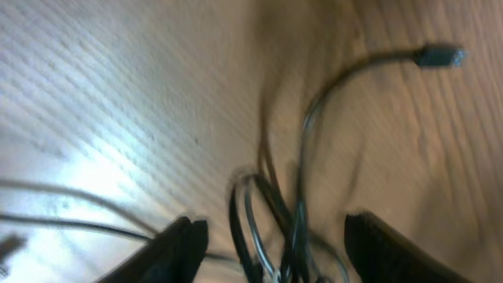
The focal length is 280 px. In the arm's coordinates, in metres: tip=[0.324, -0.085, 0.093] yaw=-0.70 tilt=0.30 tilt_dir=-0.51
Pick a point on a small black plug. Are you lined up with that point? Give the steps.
Small black plug: pixel (438, 56)
Spot straight below the gripper: (229, 123)
Offset right in the image ≈ 0.161 m
Offset up in the image ≈ 0.040 m
Image right, in the arm's axes = (cos(yaw), sin(yaw)) = (cos(-0.70), sin(-0.70)) = (0.765, -0.644)
Image up, in the arm's axes = (-sin(yaw), cos(yaw)) = (0.644, 0.765)
Move = offset right × image right + offset up × image up = 0.161 × (0.765, -0.644) + 0.040 × (0.644, 0.765) = (0.149, -0.073) m
New position = tip + move = (0.324, -0.085) + (0.149, -0.073) = (0.473, -0.158) m
Distance to move = √(0.149² + (-0.073)²) = 0.166 m
Lined up (within 0.02 m)? 0.166 ≥ 0.02, so no
